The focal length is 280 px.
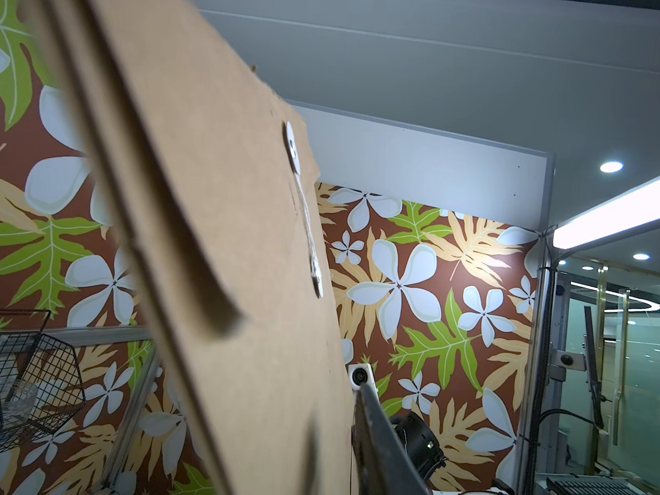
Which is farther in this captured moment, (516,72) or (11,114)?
(516,72)

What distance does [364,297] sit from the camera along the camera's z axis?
0.797m

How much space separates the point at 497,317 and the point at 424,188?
414 millimetres

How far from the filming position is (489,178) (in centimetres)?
88.4

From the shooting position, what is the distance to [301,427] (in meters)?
0.086

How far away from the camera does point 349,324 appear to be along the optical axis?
788 millimetres

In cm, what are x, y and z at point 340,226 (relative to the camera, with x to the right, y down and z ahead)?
(3.2, -6.1, 85.0)

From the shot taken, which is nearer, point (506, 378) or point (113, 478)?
point (113, 478)

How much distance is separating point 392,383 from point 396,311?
178mm

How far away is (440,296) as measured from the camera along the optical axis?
2.529 ft

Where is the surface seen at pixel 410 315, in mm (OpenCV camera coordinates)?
(223, 175, 771)

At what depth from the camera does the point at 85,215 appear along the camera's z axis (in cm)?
56.3

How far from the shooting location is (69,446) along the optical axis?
26.30 inches

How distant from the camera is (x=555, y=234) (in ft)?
2.276

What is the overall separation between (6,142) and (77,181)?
114 mm

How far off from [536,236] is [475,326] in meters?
0.296

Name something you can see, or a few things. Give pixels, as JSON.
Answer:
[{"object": "bag", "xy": [216, 257]}]

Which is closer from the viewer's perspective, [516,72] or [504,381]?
[504,381]
